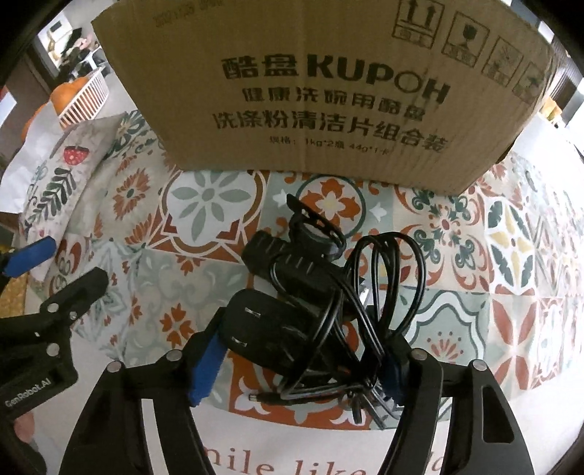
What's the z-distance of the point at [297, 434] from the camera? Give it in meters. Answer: 0.11 m.
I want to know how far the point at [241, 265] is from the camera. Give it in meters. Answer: Looks like 0.14 m.
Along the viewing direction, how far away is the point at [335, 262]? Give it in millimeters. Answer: 139 mm or so.
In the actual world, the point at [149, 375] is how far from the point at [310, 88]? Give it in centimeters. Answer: Just about 14 cm.
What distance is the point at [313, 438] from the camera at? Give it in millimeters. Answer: 108 mm, roughly.
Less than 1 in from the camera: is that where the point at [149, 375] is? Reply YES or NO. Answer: NO
